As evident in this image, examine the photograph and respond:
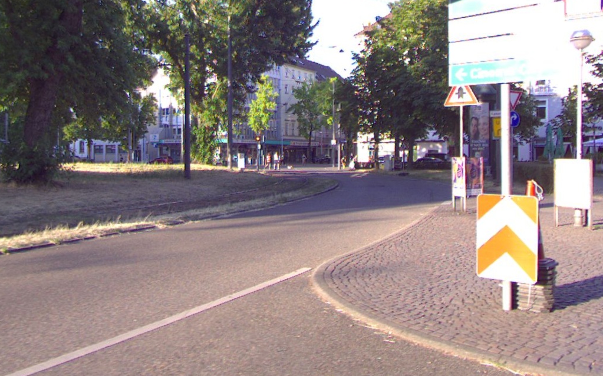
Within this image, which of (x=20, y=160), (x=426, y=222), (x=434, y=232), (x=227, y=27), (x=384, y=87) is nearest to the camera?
(x=434, y=232)

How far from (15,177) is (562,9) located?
16.7 metres

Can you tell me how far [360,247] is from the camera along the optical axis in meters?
8.76

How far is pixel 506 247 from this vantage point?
5.65m

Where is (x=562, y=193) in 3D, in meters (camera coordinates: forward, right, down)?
(11.91, 4.93, 0.07)

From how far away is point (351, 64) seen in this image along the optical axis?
5558cm

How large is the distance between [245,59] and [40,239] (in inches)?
1390

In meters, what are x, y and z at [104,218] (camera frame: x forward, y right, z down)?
(11.82, -4.14, 0.62)

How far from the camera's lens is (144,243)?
893cm

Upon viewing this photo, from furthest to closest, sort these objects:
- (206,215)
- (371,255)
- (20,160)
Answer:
(20,160)
(206,215)
(371,255)

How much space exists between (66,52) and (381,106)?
117ft

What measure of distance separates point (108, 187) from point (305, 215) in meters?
8.32

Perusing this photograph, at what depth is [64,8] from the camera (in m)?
17.0

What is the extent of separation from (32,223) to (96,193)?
5.45 m

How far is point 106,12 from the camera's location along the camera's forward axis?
57.4 ft

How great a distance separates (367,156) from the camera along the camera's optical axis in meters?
68.1

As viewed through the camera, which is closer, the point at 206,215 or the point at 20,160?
the point at 206,215

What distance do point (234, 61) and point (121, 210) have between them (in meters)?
30.5

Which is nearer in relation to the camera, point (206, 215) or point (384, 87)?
point (206, 215)

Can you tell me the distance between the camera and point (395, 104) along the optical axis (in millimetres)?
45952

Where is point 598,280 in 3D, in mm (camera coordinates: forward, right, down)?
(7055, 3258, 970)

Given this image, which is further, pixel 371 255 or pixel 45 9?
pixel 45 9

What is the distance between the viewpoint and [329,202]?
17.0 meters
